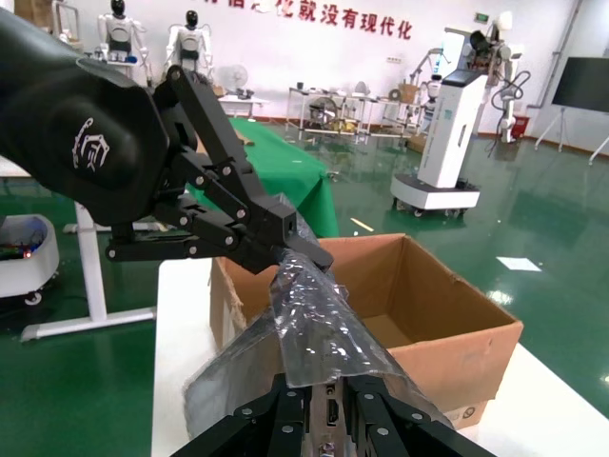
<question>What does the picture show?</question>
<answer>A black robot gripper holds a clear plastic bag by an open cardboard box on a white table, with other robots in the room behind.</answer>
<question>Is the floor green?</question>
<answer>Yes, it's green.</answer>
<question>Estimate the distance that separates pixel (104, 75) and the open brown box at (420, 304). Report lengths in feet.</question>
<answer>1.7</answer>
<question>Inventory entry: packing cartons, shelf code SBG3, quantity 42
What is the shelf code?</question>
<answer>The shelf code is SBG3.</answer>
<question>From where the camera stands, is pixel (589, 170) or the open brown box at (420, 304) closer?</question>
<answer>open brown box at (420, 304)</answer>
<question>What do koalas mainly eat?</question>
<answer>Eucalyptus leaves.</answer>
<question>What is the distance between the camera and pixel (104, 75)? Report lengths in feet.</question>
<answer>0.6</answer>
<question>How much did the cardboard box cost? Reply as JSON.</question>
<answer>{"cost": null, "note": "can't tell from the photo"}</answer>
